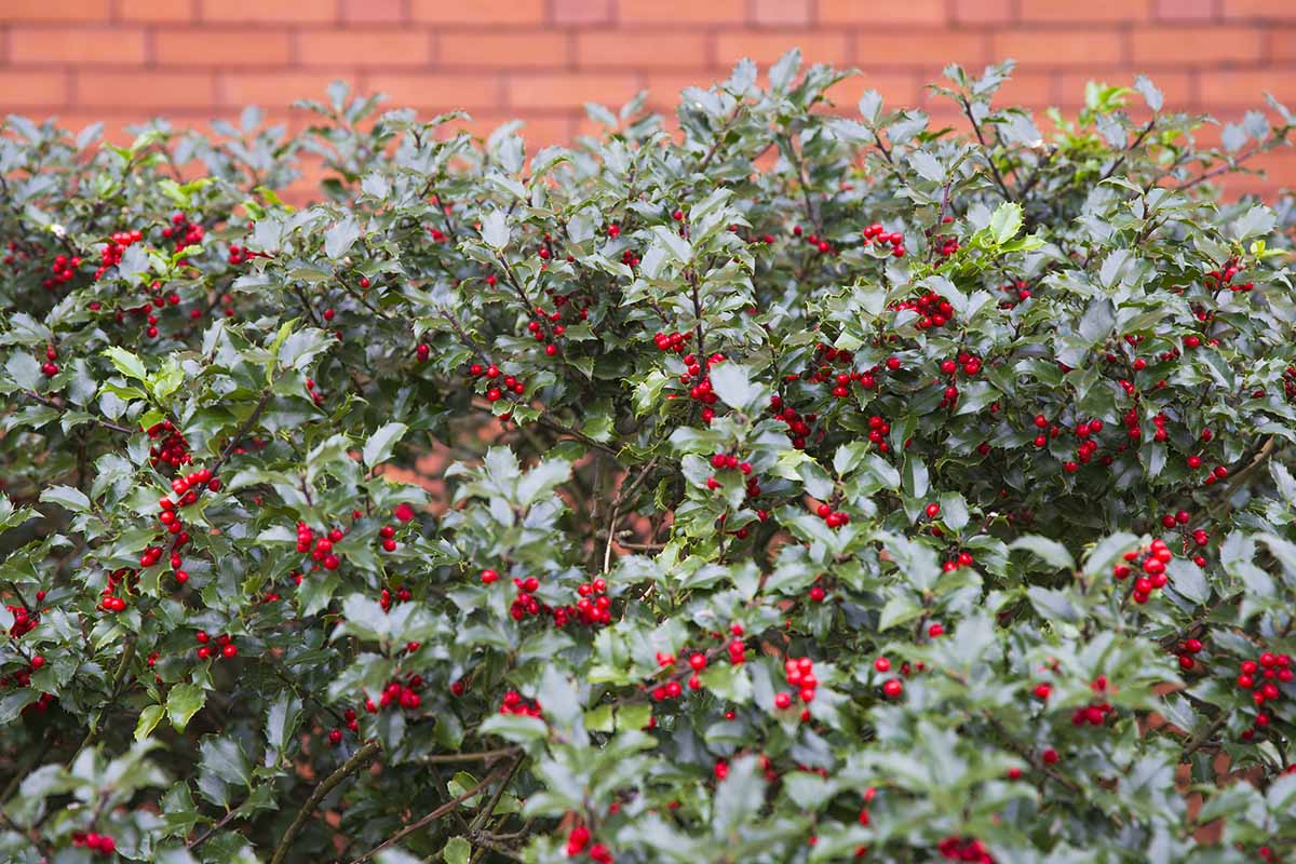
**How long do you think the berry cluster @ x=1264, y=684 is? Measure in feet.**
close to 0.2 feet

**What is the true length of the red brick @ x=145, y=90, not its size in pixels? Measure in feet.**
I'd guess 0.7 feet.

**Distance from camera: which is greater, the red brick @ x=145, y=90 or the berry cluster @ x=1264, y=684?**
The farther one is the red brick.

